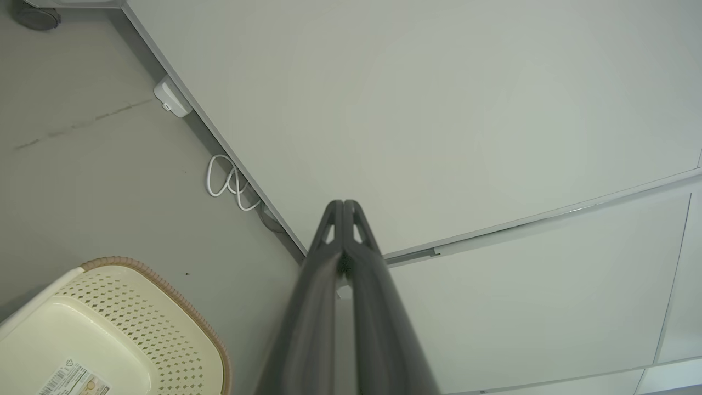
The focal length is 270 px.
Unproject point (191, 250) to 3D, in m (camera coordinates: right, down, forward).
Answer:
(-0.366, 0.144, 0.610)

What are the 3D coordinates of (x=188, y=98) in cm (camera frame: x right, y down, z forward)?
(-40.9, -22.5, 66.8)

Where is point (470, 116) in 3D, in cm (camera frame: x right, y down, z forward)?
(29.0, -17.2, 64.8)

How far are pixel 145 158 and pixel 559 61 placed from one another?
925mm

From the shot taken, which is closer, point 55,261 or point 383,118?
point 55,261

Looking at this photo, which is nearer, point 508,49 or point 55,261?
point 55,261

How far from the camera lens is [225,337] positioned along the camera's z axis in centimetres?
61.4

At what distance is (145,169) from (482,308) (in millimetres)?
1162

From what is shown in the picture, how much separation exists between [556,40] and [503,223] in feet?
1.632

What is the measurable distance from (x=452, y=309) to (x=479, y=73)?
86.4cm

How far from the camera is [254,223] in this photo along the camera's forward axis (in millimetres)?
847

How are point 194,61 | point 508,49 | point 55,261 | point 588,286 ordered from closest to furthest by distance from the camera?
1. point 55,261
2. point 508,49
3. point 194,61
4. point 588,286

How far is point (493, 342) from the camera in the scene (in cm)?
112.2

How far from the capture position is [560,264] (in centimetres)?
86.8

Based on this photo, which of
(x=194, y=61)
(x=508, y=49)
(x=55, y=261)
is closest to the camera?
(x=55, y=261)

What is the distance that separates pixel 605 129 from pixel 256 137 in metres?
0.876

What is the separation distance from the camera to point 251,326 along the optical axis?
0.699 m

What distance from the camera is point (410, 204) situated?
0.800 metres

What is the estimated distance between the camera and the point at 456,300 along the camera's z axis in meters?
1.010

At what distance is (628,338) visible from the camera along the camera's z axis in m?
1.033

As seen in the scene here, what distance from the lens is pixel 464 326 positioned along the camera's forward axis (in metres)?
1.086

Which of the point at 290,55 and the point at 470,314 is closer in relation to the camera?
the point at 290,55

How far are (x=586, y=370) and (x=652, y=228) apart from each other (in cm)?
86.2
